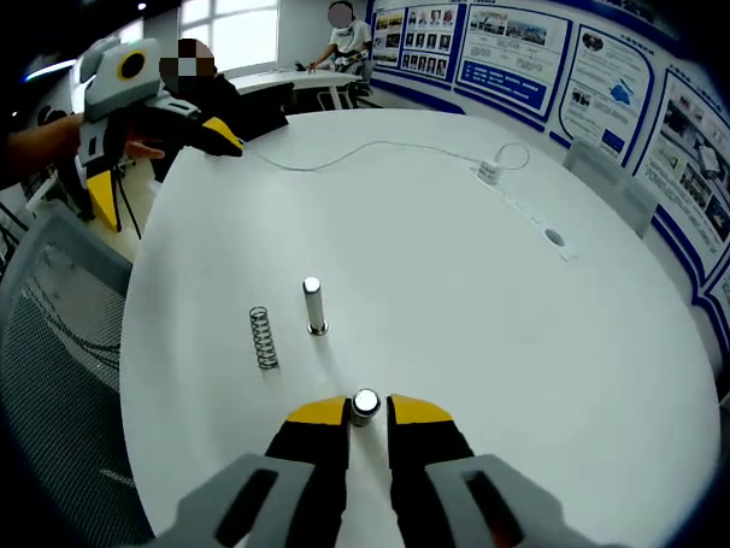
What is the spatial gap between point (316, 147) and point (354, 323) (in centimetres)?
38.7

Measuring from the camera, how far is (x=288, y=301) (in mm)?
219

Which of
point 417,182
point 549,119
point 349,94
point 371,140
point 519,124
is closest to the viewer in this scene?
point 417,182

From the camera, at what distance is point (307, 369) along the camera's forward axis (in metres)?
0.180

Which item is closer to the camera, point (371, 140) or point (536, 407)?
point (536, 407)

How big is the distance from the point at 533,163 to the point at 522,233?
0.461 m

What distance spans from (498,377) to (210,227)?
14.14 inches

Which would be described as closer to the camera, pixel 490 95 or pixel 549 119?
pixel 549 119

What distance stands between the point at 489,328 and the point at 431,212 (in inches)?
6.92

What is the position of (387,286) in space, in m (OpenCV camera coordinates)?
(0.021, 0.011, 0.239)

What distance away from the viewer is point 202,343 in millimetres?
181

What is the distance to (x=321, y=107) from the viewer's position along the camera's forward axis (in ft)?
6.446

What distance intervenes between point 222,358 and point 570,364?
0.331 m

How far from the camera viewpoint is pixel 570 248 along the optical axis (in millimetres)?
317

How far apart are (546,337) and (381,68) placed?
172.90 inches

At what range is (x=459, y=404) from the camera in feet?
0.550

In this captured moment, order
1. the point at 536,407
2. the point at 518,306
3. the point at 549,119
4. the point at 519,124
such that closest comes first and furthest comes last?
the point at 536,407 < the point at 518,306 < the point at 549,119 < the point at 519,124

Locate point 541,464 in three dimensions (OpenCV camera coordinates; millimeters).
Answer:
(145, 157, 126)

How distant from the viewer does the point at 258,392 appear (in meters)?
0.163

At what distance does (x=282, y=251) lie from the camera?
10.20 inches

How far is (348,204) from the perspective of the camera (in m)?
0.322

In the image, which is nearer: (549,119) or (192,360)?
(192,360)

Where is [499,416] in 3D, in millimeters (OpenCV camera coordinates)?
(107, 114, 160)
